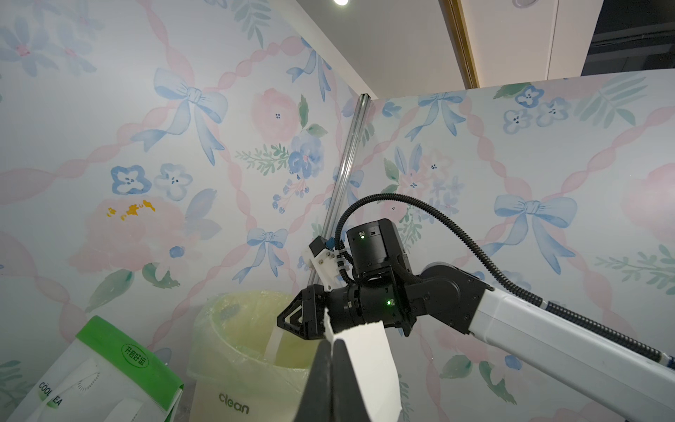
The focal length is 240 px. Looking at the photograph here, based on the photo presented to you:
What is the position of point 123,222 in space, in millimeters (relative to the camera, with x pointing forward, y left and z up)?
(464, 410, -14)

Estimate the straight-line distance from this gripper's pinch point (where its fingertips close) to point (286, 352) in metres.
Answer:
0.534

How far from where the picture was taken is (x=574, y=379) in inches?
9.06

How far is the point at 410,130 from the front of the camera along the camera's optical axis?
769 millimetres

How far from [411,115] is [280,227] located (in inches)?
21.62

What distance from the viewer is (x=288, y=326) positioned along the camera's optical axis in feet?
1.203

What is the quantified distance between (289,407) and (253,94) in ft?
2.059

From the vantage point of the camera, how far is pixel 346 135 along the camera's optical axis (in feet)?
2.917

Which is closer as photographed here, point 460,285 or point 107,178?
point 460,285

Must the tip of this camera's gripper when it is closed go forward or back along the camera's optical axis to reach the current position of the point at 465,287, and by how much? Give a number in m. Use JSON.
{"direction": "forward", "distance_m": 0.167}

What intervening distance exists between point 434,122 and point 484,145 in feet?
0.532

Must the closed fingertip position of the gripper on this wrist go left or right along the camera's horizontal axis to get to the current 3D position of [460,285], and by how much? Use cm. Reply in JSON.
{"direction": "right", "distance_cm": 14.3}

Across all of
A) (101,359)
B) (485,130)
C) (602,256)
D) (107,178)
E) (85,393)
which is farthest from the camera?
(485,130)

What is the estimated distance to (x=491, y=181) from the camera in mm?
603

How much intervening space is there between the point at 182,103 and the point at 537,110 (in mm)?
810

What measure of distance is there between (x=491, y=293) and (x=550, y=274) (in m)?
0.395

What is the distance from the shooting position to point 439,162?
694 millimetres

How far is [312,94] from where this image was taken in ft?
2.421

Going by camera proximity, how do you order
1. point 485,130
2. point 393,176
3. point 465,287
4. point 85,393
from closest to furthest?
1. point 465,287
2. point 85,393
3. point 485,130
4. point 393,176

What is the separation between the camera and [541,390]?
0.494 metres

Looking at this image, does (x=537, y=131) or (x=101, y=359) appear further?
(x=537, y=131)

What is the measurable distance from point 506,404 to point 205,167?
85.1 centimetres

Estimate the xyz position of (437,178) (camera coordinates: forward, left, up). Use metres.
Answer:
(0.691, -0.306, 0.100)

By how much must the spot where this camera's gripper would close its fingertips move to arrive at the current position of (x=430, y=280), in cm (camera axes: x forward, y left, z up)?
(17.8, -11.3, -2.1)

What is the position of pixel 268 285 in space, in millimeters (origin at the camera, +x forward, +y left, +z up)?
(768, 210, -214)

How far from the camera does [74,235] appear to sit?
1.362ft

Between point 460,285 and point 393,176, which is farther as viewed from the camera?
point 393,176
